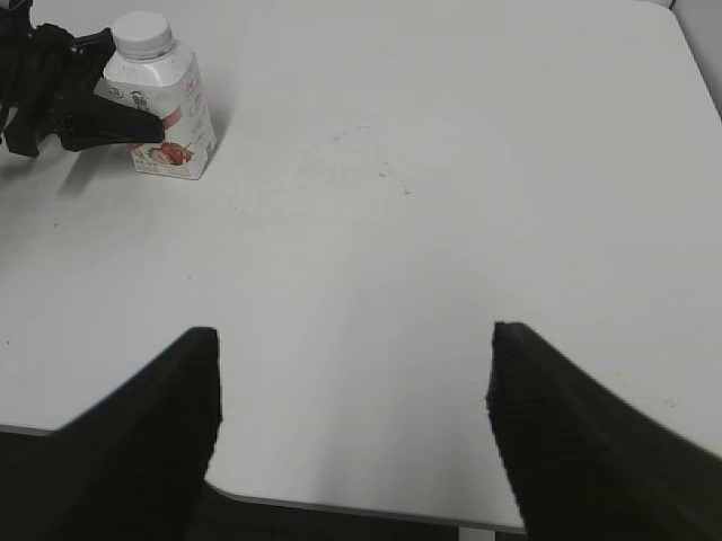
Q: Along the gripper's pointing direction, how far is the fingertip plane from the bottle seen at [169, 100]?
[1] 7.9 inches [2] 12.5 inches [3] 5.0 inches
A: 2
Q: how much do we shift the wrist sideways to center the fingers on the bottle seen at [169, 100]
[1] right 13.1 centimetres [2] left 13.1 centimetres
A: 2
